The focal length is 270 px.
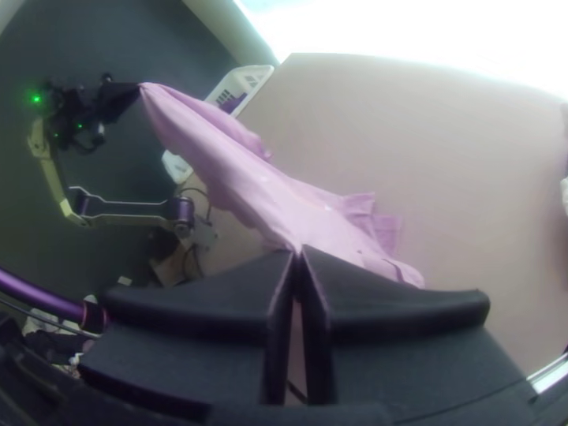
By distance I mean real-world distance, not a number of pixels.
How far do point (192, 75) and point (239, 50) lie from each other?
343 millimetres

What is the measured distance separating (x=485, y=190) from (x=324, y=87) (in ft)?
1.71

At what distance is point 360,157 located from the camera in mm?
539

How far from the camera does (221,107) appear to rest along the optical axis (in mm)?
1182

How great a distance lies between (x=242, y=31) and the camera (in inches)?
48.81

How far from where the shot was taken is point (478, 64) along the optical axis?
1.434 feet

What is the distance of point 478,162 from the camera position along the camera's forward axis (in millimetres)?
385

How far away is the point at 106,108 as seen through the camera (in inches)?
14.03

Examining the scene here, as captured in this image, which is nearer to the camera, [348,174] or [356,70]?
[348,174]

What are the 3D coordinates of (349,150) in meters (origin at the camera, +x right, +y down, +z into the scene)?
(0.141, -0.135, 0.564)

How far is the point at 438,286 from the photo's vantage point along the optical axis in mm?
358

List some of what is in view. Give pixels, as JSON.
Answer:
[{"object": "t-shirt", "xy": [235, 170]}]

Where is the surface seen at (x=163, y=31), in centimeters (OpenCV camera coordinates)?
(-77.0, -108.6, 127.0)

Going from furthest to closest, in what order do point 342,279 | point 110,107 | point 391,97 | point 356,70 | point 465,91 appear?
1. point 356,70
2. point 391,97
3. point 465,91
4. point 110,107
5. point 342,279

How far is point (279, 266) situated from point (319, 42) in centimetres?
112.7

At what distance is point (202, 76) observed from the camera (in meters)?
1.56

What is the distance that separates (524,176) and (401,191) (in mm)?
236

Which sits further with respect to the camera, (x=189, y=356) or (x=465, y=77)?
(x=465, y=77)
